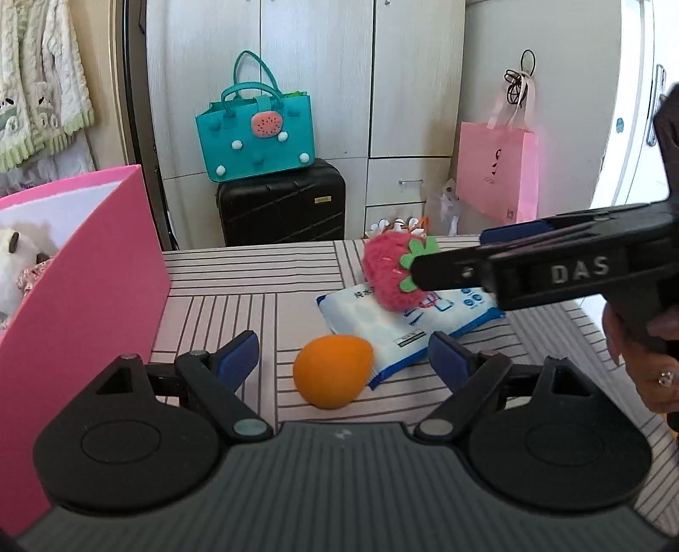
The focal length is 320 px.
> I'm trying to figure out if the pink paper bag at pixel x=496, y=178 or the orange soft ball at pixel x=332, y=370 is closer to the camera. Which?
orange soft ball
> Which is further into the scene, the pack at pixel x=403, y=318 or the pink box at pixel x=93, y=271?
pack
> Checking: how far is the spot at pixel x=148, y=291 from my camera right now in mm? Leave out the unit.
197
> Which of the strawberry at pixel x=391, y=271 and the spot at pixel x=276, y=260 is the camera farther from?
spot at pixel x=276, y=260
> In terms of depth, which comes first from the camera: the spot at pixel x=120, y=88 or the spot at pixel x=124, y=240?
spot at pixel x=124, y=240
